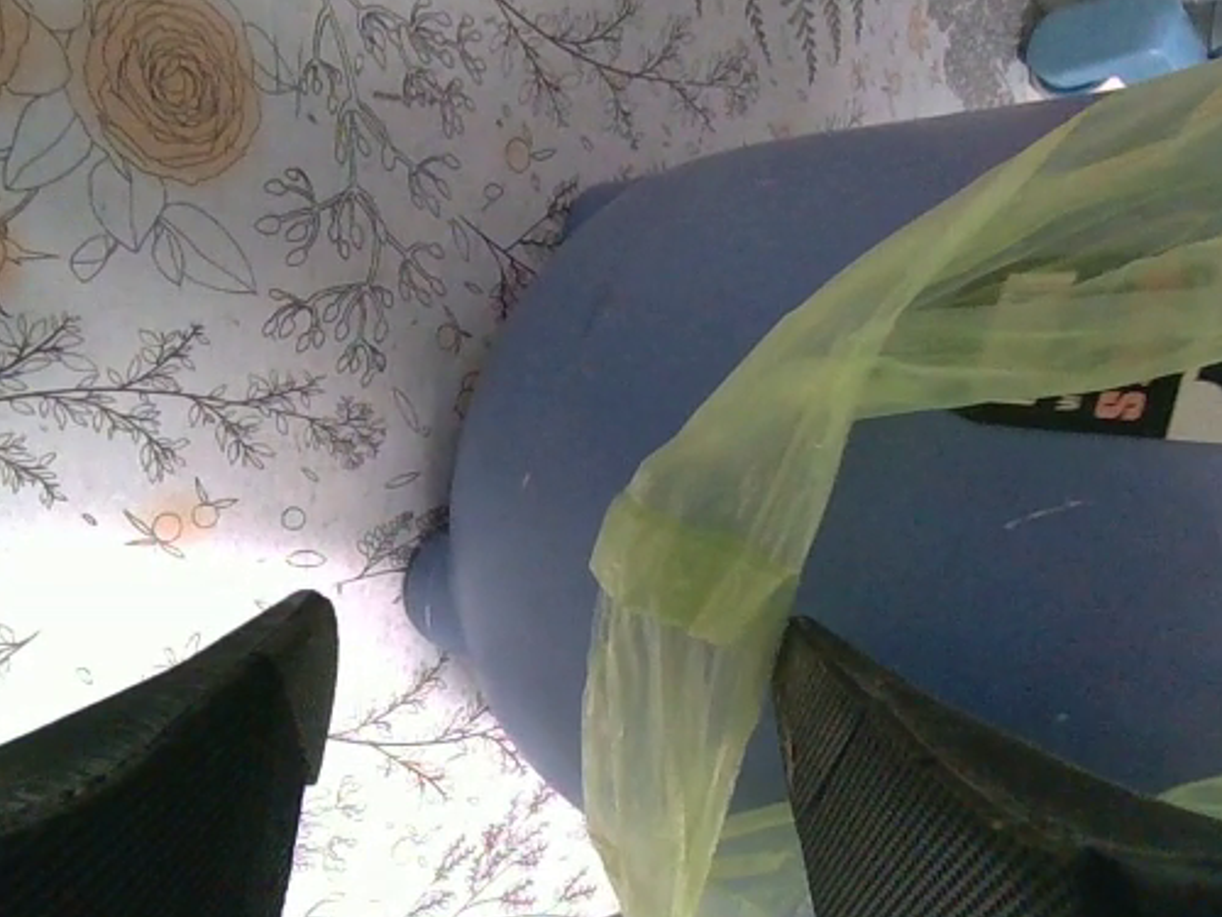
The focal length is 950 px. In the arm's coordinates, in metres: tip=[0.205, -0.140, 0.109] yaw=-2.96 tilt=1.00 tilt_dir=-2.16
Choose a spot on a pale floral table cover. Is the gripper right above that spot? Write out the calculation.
Pale floral table cover: at (167, 213)
Spot straight below the gripper: (221, 505)
Offset right in the image ≈ -0.009 m
Offset up in the image ≈ 0.064 m
Image right, in the arm's axes = (cos(yaw), sin(yaw)) = (cos(-2.96), sin(-2.96)) = (-0.984, -0.181)
Image up, in the arm's axes = (-sin(yaw), cos(yaw)) = (0.181, -0.984)
Move = offset right × image right + offset up × image up = -0.009 × (-0.984, -0.181) + 0.064 × (0.181, -0.984) = (0.020, -0.061) m
Goal = tip + move = (0.205, -0.140) + (0.020, -0.061) = (0.225, -0.201) m
Length of the move = √(0.020² + (-0.061)²) = 0.064 m
Lined up (within 0.02 m)? 0.064 ≥ 0.02, so no
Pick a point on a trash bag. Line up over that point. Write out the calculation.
Trash bag: at (1162, 238)
Spot straight below the gripper: (221, 505)
Offset right in the image ≈ 0.058 m
Offset up in the image ≈ 0.060 m
Image right, in the arm's axes = (cos(yaw), sin(yaw)) = (cos(-2.96), sin(-2.96)) = (-0.984, -0.181)
Image up, in the arm's axes = (-sin(yaw), cos(yaw)) = (0.181, -0.984)
Move = offset right × image right + offset up × image up = 0.058 × (-0.984, -0.181) + 0.060 × (0.181, -0.984) = (-0.046, -0.070) m
Goal = tip + move = (0.205, -0.140) + (-0.046, -0.070) = (0.159, -0.210) m
Length of the move = √((-0.046)² + (-0.070)²) = 0.084 m
Lined up before moving (within 0.02 m)? 0.084 ≥ 0.02, so no
